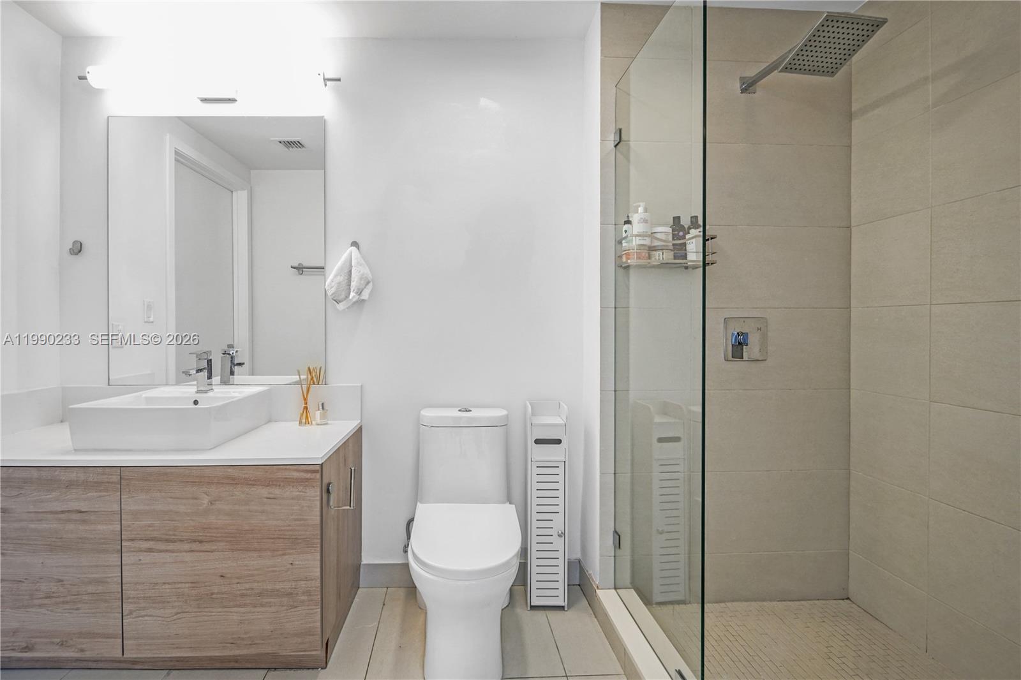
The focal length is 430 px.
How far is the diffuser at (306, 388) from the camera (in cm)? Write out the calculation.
Endpoints: (310, 365), (310, 424)
Physical span ~ 23.6 cm
Span in the image = 424 - 365 = 59 px
Distance from the camera = focal length * physical span / span in the image = 430 * 23.6 / 59 = 172.0 cm
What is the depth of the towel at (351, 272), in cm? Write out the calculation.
Endpoints: (343, 253), (367, 299)
Physical span ~ 21.2 cm
Span in the image = sqrt((367 - 343)**2 + (299 - 253)**2) = 52 px
Distance from the camera = focal length * physical span / span in the image = 430 * 21.2 / 52 = 175.3 cm
